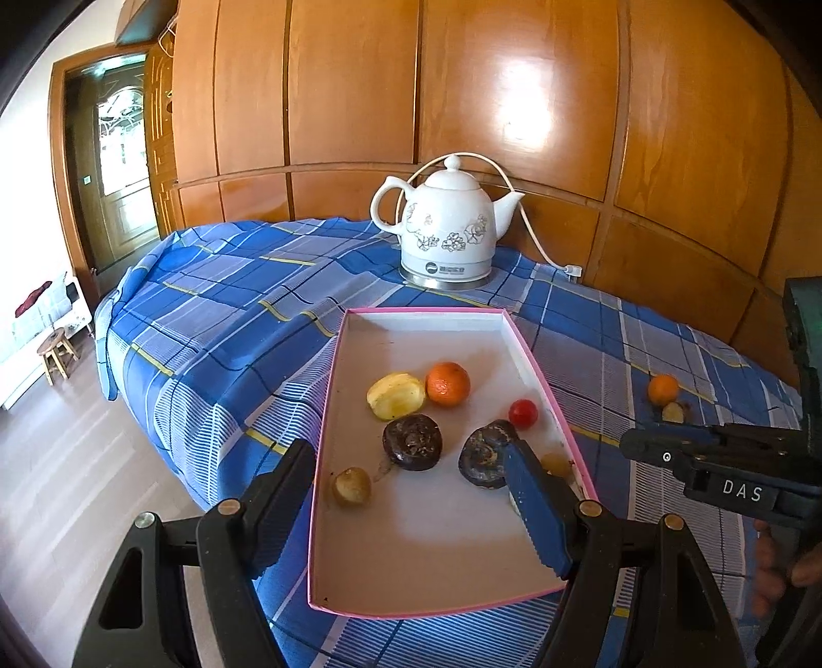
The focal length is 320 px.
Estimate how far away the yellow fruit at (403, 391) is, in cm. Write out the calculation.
Actual size ≈ 5.0 cm
Edge pixels: (368, 405), (424, 384)
Size in pixels = √((424 − 368)² + (405 − 384)²) = 60 px
Distance from the camera = focal length × actual size / size in pixels = 320 × 5.0 / 60 = 26.7 cm
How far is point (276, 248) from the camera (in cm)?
61.1
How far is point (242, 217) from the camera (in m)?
0.875
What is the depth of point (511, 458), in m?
0.108
